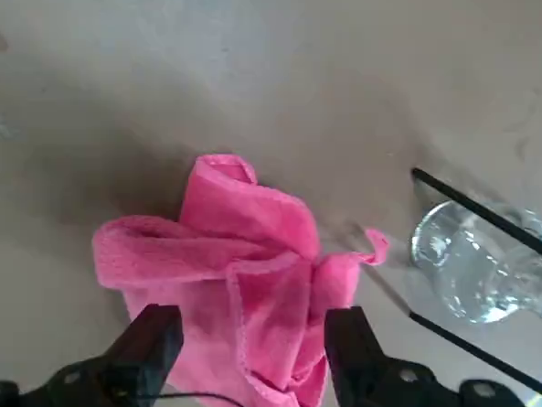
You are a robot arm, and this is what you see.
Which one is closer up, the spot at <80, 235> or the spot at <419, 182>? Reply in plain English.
Measured from the camera, the closer of the spot at <80, 235> and the spot at <419, 182> is the spot at <80, 235>.
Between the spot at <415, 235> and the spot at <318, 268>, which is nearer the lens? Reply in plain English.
From the camera's viewpoint, the closer of the spot at <318, 268> and the spot at <415, 235> is the spot at <318, 268>.
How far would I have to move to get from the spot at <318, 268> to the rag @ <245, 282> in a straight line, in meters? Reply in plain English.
The direct distance between the spot at <318, 268> and the rag @ <245, 282> works out to 0.04 meters.
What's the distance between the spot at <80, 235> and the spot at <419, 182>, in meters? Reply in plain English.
The distance separating the spot at <80, 235> and the spot at <419, 182> is roughly 0.20 meters.
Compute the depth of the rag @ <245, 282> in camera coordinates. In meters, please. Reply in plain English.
From where the picture was taken, the rag @ <245, 282> is about 0.16 meters away.
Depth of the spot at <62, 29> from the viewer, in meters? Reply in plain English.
From where the picture was taken, the spot at <62, 29> is about 0.15 meters away.
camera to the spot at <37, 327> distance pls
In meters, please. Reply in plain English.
The spot at <37, 327> is at a depth of 0.19 meters.
